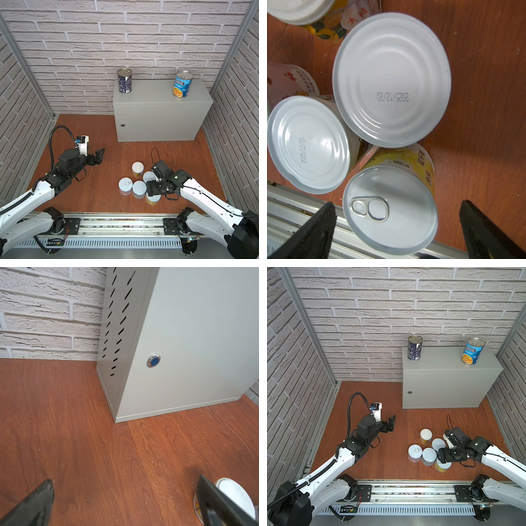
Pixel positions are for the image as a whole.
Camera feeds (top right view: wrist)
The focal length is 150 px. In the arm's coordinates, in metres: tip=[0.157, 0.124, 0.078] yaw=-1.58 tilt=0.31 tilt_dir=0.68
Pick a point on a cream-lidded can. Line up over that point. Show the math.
Cream-lidded can: pixel (295, 11)
Spot straight below the gripper: (399, 195)
Gap right in the image ≈ -0.057 m
Gap up in the image ≈ 0.110 m
Image right, in the arm's axes = (cos(yaw), sin(yaw)) = (cos(-1.58), sin(-1.58)) = (-0.009, -1.000)
Image up, in the arm's axes = (-sin(yaw), cos(yaw)) = (1.000, -0.009)
Move = gap right · image right + gap up · image up = -0.057 · (-0.009, -1.000) + 0.110 · (1.000, -0.009) = (0.111, 0.056) m
New position = tip + move = (0.157, 0.124) + (0.111, 0.056) = (0.268, 0.180) m
Length of the move = √(0.111² + 0.056²) = 0.124 m
Lined up before moving (within 0.02 m)? 0.124 ≥ 0.02, so no
